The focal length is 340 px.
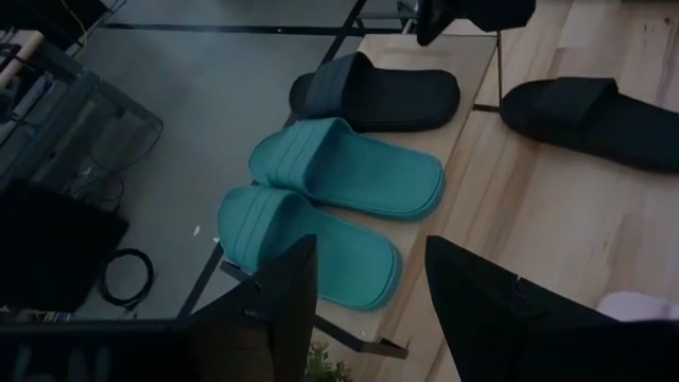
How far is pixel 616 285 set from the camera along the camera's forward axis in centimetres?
39.6

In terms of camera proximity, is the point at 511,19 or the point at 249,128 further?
the point at 249,128

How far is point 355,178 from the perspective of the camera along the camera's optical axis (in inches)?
15.78

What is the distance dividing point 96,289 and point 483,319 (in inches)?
95.64

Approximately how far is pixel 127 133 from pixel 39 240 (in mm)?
992

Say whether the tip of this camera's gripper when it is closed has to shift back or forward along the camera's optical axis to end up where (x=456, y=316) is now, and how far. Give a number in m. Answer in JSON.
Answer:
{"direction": "back", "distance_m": 0.025}

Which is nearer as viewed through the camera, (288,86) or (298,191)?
(298,191)

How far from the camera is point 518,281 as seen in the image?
7.3 cm

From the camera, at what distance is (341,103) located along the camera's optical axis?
1.395ft

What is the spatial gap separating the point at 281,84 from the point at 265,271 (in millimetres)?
2191

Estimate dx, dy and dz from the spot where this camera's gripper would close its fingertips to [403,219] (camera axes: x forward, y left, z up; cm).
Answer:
(25.4, -5.5, -0.7)

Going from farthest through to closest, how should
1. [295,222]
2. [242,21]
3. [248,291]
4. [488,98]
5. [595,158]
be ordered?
1. [242,21]
2. [488,98]
3. [595,158]
4. [295,222]
5. [248,291]

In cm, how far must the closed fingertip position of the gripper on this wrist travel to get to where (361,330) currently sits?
25.6

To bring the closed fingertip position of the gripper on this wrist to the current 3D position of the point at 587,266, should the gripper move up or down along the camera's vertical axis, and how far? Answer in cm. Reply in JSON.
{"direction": "down", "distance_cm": 7.0}

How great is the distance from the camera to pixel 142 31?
3.288 metres

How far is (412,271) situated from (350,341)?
0.638ft

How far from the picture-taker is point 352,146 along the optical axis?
423mm

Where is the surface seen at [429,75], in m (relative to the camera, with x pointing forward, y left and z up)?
(0.424, -0.108, 0.147)

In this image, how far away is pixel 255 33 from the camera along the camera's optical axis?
248.9 cm

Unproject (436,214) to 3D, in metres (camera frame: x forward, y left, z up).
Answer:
(0.521, -0.144, -0.031)

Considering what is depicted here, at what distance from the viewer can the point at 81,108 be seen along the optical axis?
81.58 inches

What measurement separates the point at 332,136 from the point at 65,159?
8.080ft

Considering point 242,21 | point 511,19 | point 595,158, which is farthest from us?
point 242,21

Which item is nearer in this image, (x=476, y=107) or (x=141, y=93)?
(x=476, y=107)

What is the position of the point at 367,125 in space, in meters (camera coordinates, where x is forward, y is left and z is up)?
(0.427, -0.032, 0.085)

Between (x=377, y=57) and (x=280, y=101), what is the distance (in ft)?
5.397

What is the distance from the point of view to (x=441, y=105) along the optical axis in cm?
39.8
